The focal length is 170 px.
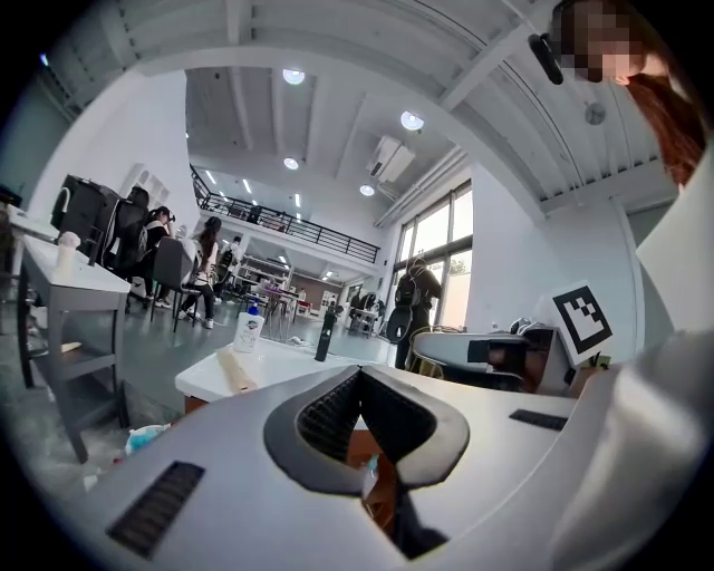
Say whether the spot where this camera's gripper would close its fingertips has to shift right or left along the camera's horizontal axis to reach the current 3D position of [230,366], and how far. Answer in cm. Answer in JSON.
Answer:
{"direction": "left", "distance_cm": 31.0}

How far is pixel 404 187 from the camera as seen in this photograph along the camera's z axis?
556.5 cm

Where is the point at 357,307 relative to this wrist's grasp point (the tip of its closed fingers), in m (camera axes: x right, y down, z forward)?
(-0.041, 0.782, 5.630)

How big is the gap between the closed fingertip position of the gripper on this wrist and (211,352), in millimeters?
1681

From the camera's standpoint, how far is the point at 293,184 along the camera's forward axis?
20.366 ft

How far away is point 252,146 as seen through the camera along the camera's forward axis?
5062 millimetres

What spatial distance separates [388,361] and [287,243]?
5333 mm

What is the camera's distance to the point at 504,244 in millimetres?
2084

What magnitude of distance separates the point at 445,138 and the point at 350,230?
15.454 feet

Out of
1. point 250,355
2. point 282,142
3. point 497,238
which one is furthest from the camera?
point 282,142

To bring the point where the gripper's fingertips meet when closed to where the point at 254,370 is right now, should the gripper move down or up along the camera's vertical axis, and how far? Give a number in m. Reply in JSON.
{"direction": "down", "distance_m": 0.166}

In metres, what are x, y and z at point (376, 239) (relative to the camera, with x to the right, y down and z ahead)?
(0.782, -1.906, 7.183)

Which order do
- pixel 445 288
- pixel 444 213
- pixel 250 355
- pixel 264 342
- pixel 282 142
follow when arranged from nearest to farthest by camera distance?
pixel 250 355 < pixel 264 342 < pixel 445 288 < pixel 444 213 < pixel 282 142

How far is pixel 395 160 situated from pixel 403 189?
1.554 metres

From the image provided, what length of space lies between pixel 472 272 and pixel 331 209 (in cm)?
589.9

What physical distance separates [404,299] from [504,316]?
1456 mm

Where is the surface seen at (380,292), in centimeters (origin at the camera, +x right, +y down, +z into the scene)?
(78.6, 34.3, 585.8)

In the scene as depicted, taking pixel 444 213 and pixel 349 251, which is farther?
pixel 349 251

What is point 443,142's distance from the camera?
3.462 metres

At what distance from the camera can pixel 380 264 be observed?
658.3 centimetres

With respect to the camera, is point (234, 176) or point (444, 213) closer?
point (444, 213)

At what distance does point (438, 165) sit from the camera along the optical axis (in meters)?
3.595

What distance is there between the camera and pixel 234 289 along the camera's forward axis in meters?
4.894

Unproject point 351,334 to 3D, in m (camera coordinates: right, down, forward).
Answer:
(-0.187, 1.468, 4.723)

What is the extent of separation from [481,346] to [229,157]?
9.233 meters

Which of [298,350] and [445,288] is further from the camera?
[445,288]

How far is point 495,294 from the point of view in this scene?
208.0 cm
